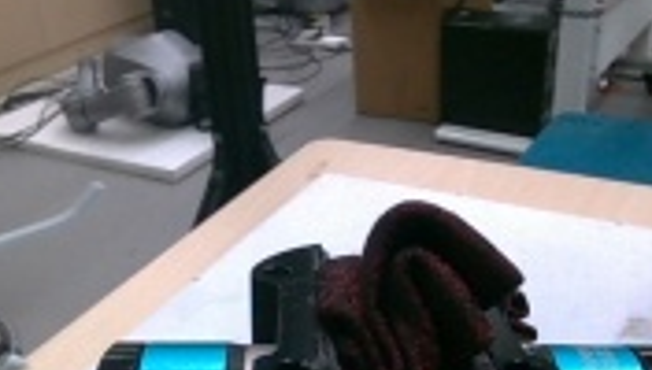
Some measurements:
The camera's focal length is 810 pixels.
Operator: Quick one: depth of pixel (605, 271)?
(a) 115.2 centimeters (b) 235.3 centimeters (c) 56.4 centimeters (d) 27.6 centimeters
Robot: (c) 56.4 centimeters
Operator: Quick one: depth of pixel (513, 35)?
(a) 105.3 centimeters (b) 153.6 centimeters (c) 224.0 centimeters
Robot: (c) 224.0 centimeters
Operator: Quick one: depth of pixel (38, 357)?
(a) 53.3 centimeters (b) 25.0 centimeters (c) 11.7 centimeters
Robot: (a) 53.3 centimeters
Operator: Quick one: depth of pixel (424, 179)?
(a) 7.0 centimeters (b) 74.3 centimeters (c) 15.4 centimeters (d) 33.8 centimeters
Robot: (b) 74.3 centimeters
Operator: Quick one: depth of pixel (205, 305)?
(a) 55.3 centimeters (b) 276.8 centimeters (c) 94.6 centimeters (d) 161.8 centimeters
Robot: (a) 55.3 centimeters
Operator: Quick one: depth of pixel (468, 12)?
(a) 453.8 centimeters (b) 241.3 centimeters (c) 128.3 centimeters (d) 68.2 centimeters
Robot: (b) 241.3 centimeters
